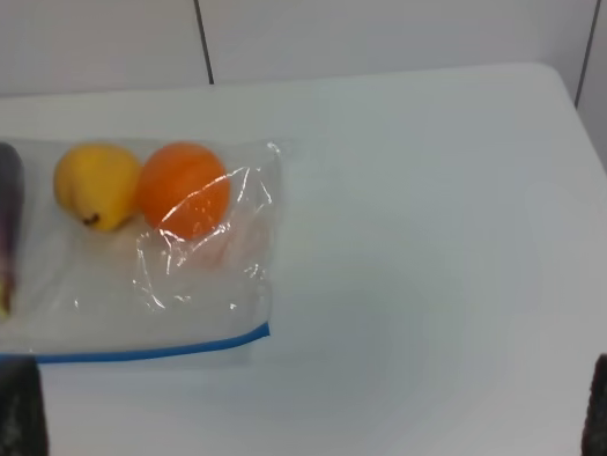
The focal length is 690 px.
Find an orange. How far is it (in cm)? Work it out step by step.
Pixel: (183, 192)
Opposite edges: (141, 173), (228, 205)
Size in pixels = sqrt((228 - 141)**2 + (205 - 173)**2) = 93 px
Physical size ~ 7.4 cm
Depth = focal length * physical size / size in pixels = 690 * 7.4 / 93 = 54.9 cm
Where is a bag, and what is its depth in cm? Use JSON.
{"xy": [132, 292], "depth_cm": 53.1}
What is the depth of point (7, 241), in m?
0.569
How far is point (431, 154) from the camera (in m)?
0.623
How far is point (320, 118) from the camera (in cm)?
67.5
